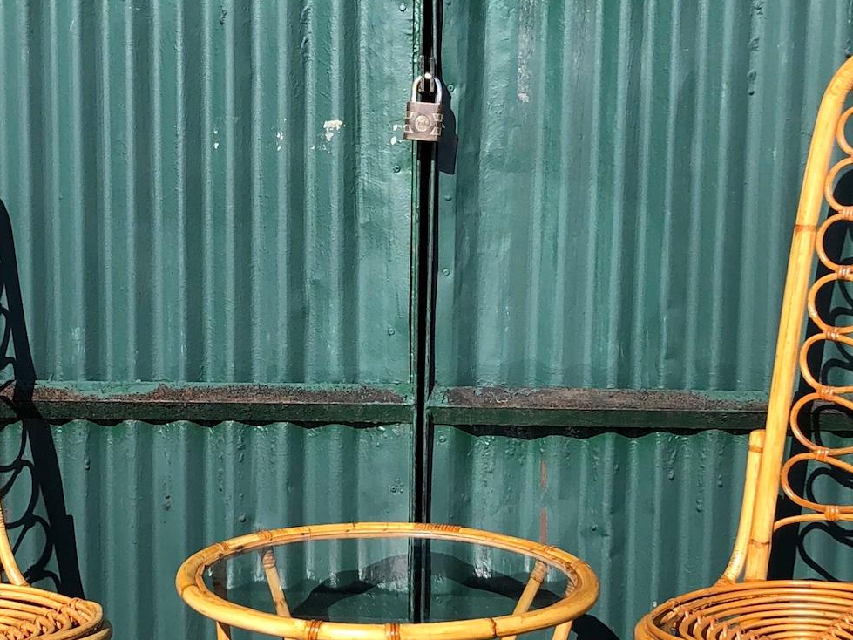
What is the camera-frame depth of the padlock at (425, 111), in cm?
305.5
